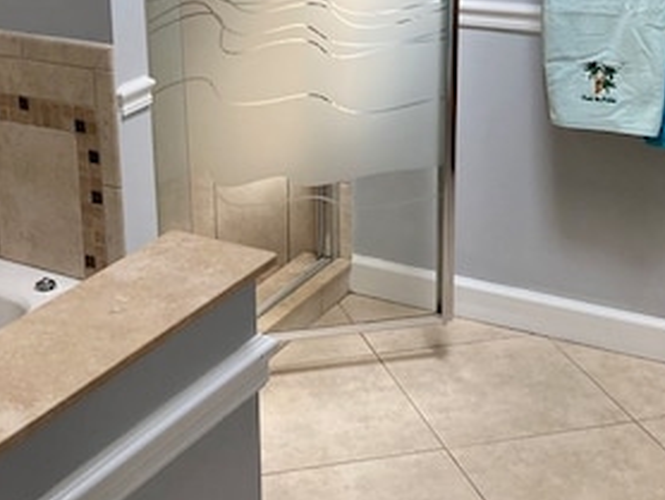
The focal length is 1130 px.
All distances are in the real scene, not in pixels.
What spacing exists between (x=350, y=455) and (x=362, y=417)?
0.16m

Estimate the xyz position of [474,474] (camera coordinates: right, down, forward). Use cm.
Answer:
(30, 47, 252)

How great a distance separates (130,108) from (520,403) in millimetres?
1236

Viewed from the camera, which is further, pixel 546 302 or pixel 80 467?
pixel 546 302

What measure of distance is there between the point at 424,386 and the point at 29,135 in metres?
1.20

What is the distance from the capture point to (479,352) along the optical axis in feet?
9.83

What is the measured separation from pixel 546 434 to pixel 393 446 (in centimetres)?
35

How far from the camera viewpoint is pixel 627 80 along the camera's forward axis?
8.47ft

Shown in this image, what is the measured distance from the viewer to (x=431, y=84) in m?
2.72

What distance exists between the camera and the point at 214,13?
2.54m

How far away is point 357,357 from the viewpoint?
9.75 feet

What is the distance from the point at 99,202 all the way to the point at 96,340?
1.12 m

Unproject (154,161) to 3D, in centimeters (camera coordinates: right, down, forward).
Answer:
(-37, -18, 234)

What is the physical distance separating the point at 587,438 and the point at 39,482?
6.09ft

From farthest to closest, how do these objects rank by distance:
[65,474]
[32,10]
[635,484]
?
1. [635,484]
2. [32,10]
3. [65,474]

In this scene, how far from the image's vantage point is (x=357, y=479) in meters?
2.49

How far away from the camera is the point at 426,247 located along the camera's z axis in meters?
2.96

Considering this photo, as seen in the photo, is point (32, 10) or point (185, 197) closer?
point (32, 10)

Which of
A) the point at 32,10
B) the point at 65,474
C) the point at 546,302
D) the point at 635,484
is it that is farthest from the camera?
the point at 546,302

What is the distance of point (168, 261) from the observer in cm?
120

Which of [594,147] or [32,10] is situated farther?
[594,147]

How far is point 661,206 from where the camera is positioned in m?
2.80

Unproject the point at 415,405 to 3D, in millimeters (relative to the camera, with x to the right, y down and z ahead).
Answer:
(189, 362, 2765)
